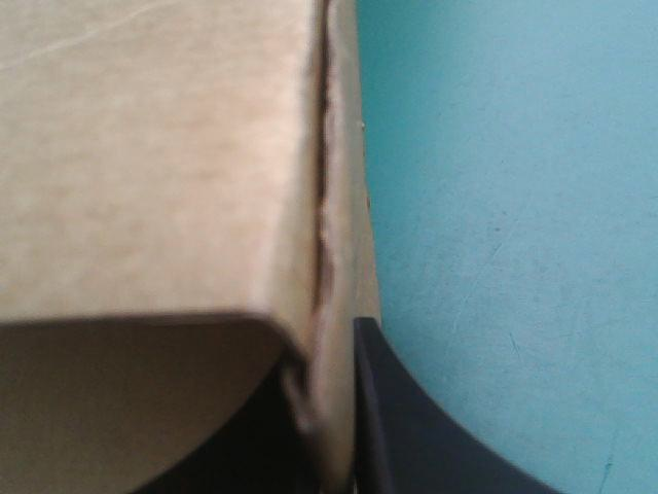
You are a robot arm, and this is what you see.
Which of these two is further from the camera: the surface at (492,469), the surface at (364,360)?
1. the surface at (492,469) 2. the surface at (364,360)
2
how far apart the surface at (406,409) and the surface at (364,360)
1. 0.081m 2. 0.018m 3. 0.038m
2
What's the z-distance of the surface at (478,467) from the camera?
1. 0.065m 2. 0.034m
1
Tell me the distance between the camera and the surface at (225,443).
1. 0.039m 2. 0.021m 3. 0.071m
3
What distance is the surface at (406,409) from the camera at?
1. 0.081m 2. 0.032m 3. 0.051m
1
